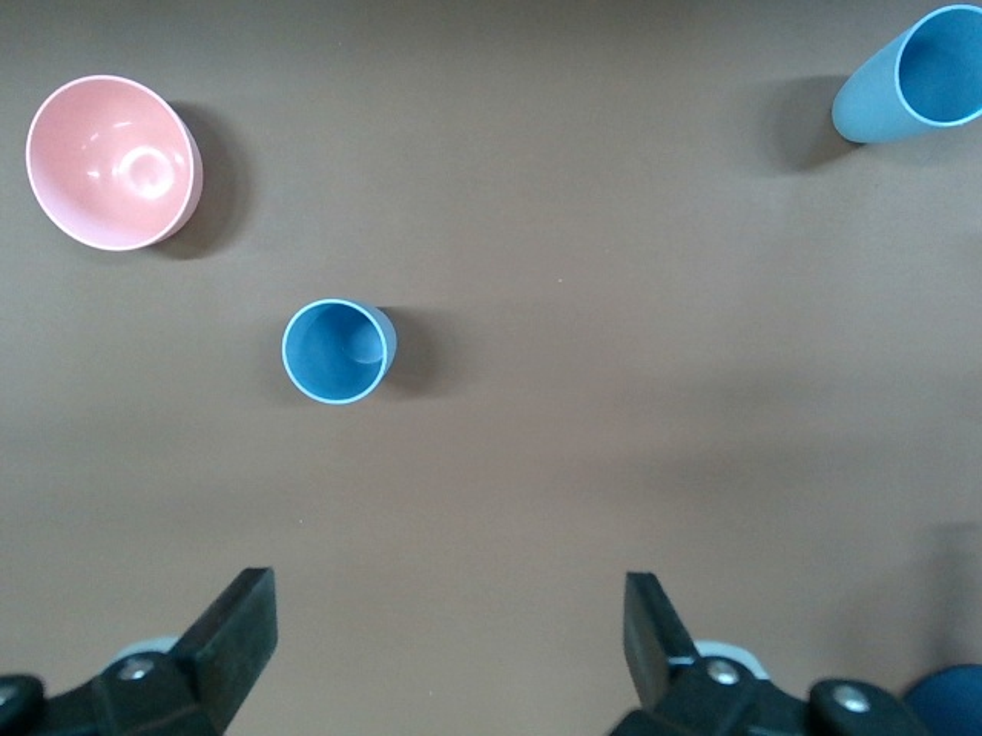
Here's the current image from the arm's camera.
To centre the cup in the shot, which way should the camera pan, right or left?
Right
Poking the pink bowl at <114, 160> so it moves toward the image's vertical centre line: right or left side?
Left
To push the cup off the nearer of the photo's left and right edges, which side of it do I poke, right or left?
Left
